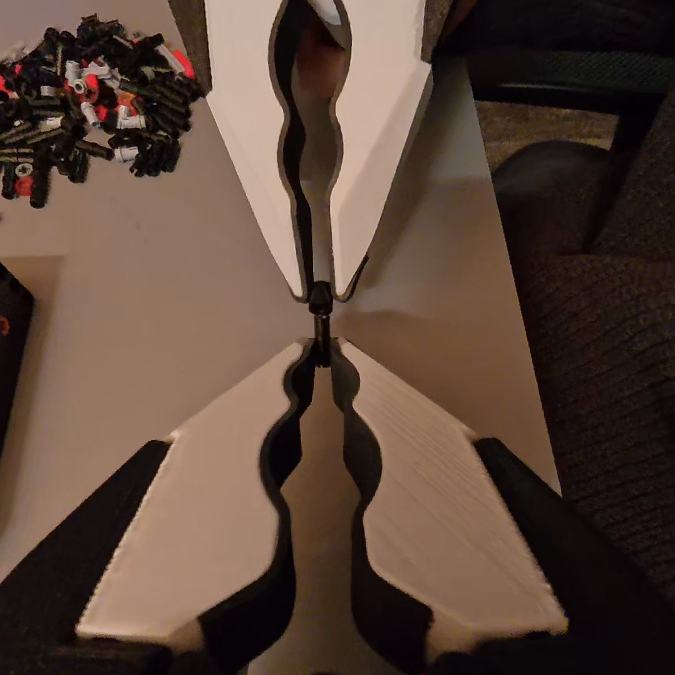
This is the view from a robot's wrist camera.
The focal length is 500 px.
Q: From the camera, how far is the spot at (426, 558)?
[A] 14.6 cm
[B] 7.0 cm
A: [B]
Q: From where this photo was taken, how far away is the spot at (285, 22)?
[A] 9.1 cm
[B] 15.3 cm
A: [B]
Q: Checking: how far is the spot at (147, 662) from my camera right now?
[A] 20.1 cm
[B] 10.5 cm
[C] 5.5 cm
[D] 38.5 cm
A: [C]
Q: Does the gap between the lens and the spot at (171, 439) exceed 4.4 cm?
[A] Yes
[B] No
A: [A]
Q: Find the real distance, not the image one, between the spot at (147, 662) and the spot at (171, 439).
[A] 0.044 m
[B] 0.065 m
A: [A]
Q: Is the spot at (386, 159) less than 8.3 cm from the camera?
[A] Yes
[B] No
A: [B]
